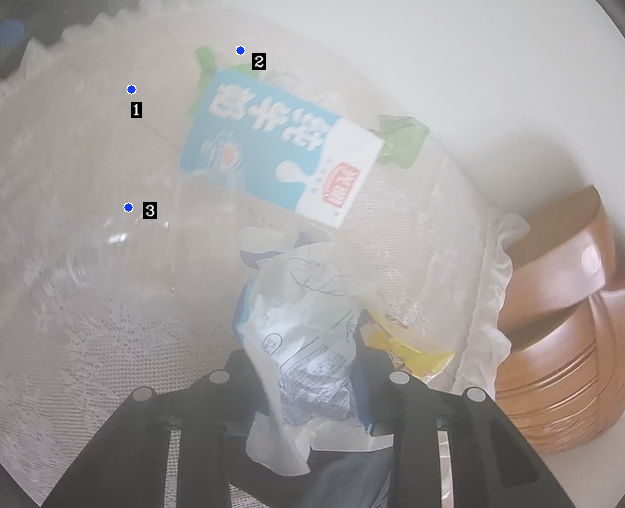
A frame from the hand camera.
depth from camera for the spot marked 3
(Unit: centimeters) 13 centimetres
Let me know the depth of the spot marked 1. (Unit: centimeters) 16 centimetres
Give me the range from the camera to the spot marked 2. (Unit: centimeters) 24 centimetres
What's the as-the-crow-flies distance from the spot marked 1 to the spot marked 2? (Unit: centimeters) 15 centimetres
